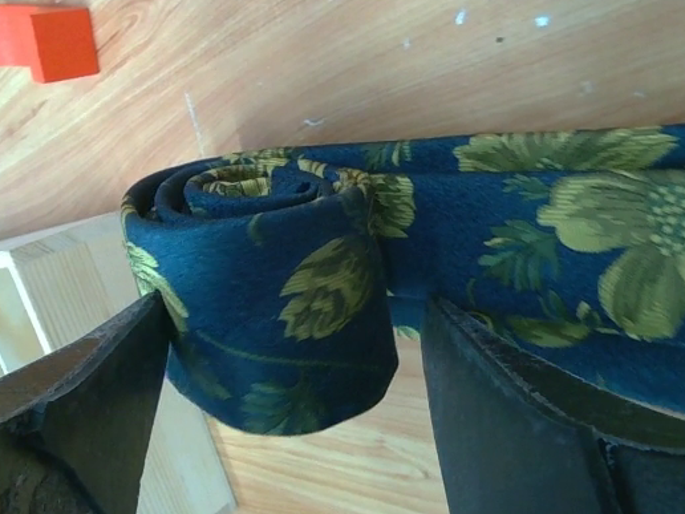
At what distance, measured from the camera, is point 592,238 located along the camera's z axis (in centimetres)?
11.4

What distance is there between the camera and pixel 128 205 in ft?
0.457

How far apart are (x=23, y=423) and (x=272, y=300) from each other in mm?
59

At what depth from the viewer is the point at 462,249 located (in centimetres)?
13.3

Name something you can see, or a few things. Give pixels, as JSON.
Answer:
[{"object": "navy tie", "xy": [684, 229]}]

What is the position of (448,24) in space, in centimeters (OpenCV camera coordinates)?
(2.4, -5.2, 12.9)

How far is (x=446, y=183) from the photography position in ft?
0.427

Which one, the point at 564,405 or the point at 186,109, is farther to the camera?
the point at 186,109

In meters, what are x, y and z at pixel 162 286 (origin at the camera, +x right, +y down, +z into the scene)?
(-0.041, 0.007, 0.127)

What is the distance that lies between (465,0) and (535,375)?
3.16 inches

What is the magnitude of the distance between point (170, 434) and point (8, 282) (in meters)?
0.116

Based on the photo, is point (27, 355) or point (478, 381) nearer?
point (478, 381)

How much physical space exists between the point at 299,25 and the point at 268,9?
12 millimetres

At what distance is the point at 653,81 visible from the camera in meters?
0.110

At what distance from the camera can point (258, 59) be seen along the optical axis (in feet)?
0.553

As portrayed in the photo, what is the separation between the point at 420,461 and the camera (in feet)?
0.625

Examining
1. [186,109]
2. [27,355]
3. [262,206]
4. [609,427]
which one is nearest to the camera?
[609,427]

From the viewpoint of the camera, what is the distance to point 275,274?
12.0 cm
